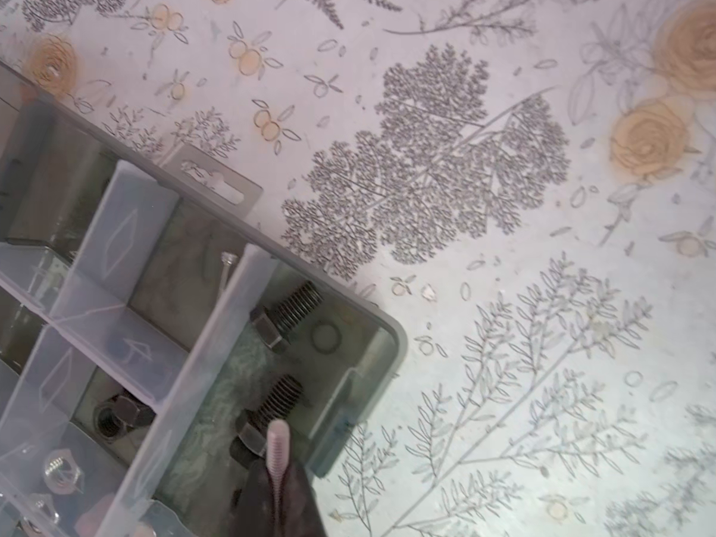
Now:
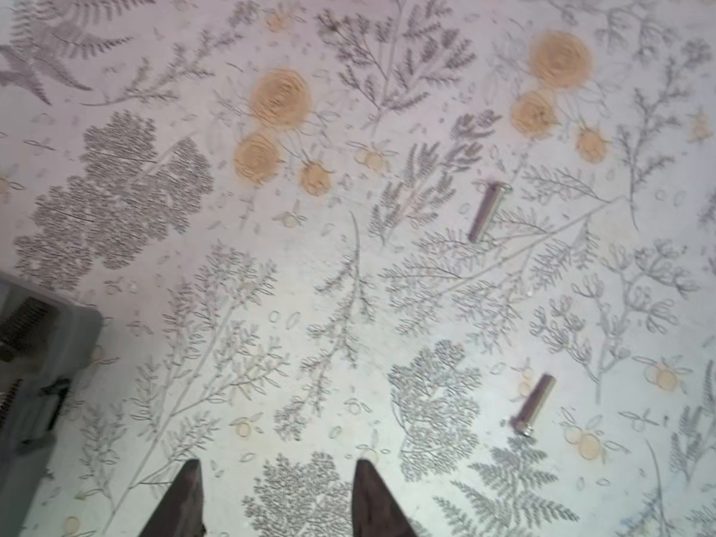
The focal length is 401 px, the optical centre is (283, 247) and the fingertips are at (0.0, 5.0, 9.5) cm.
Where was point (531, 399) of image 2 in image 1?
out of view
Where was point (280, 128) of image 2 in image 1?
[702, 97]
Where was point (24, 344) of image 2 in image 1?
[293, 334]
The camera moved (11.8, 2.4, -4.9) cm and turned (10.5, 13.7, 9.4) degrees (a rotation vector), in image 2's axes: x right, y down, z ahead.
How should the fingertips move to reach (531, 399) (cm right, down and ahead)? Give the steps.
Match in image 1: out of view, so can't triangulate
Estimated depth ≈ 22.4 cm
Right of the camera ≈ 14.0 cm
Down from the camera ≈ 8.0 cm
From the fingertips = (right, down, depth) − fingertips = (14.0, 8.0, 22.4) − (0.0, 5.0, 9.5) = (14.0, 3.0, 12.9) cm
Between the fingers? no
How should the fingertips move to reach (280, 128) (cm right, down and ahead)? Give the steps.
Match in image 1: (702, 97)
Lens distortion: small
Corrected for the turn = (702, 97) rotated by (-10.5, -13.7, -9.4) degrees = (507, 150)
Disparity in x = 507 − 280 = 227 px
Pixels from centre = 507 − 283 = 224 px
Depth = (focal length × move right − pixels from centre × move ahead) ÷ disparity = (401 × 11.8 − 224 × (-4.9)) ÷ 227 = (4731.8 − (-1097.6)) ÷ 227 = 5829.4 ÷ 227 = 25.7 cm
Right of the camera ≈ -0.2 cm
Down from the camera ≈ -7.1 cm
From the fingertips = (right, down, depth) − fingertips = (-0.2, -7.1, 25.7) − (0.0, 5.0, 9.5) = (-0.2, -12.1, 16.2) cm
Between the fingers? no
